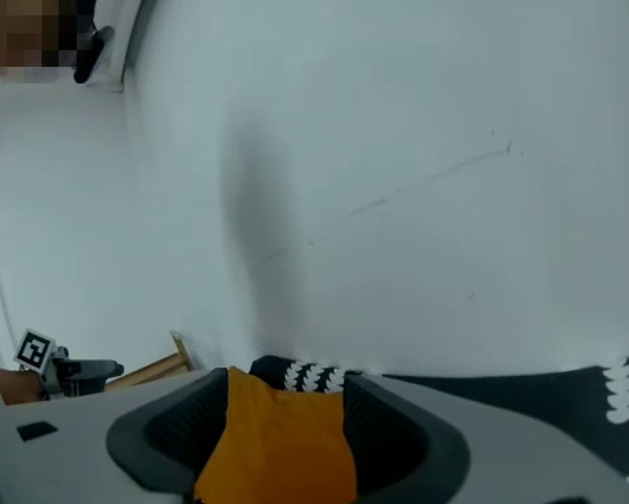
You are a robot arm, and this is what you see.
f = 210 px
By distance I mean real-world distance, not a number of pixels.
distance from the point at (121, 110) to the point at (354, 366) is roughly 2.005 metres
Looking through the camera, the point at (117, 183) is about 0.896 metres away.
Taking depth into account, the point at (372, 138) and the point at (206, 339) are 0.993 metres apart.
The direct distance between the point at (203, 304) and the point at (117, 237) works out to 0.695 metres.
In camera coordinates, the point at (203, 304) has a depth of 0.767 metres.
